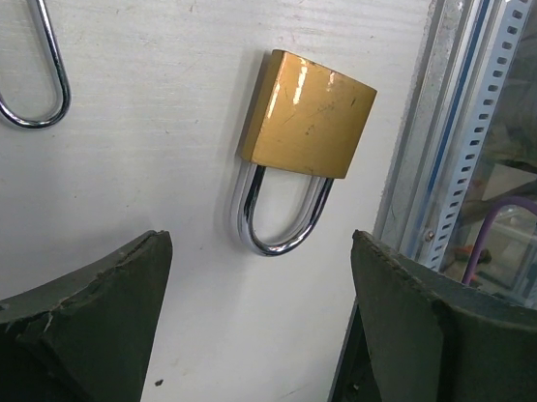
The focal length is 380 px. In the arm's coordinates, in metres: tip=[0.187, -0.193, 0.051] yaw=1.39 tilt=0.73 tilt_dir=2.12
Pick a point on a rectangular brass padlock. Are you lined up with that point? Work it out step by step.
Rectangular brass padlock: pixel (311, 113)
Going straight down, the gripper lands at: (211, 202)
Offset right in the image ≈ 0.044 m
Offset up in the image ≈ 0.041 m
Image right, in the arm's axes = (cos(yaw), sin(yaw)) = (cos(1.39), sin(1.39)) = (0.180, 0.984)
Image up, in the arm's axes = (-sin(yaw), cos(yaw)) = (-0.984, 0.180)
Move = offset right × image right + offset up × image up = 0.044 × (0.180, 0.984) + 0.041 × (-0.984, 0.180) = (-0.032, 0.051) m
Goal = tip + move = (0.187, -0.193) + (-0.032, 0.051) = (0.155, -0.142) m
Length of the move = √((-0.032)² + 0.051²) = 0.060 m
Lined up (within 0.02 m)? 0.060 ≥ 0.02, so no
